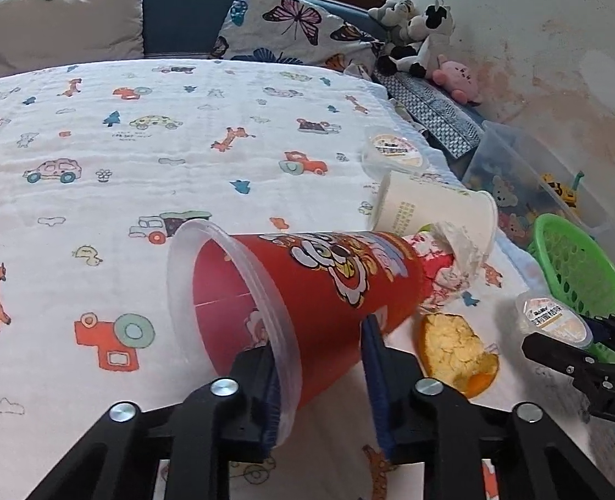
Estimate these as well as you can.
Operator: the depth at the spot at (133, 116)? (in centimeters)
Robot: Around 28.0 centimeters.
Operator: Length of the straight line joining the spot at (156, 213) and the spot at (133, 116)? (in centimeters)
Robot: Around 14.1 centimeters.
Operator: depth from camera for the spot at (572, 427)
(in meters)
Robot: Close to 0.180 meters.
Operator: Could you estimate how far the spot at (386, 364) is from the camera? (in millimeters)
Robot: 88 millimeters.
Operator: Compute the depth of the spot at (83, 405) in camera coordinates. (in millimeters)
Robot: The depth is 123 millimeters.
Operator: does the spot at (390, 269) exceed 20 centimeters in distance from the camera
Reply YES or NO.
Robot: NO
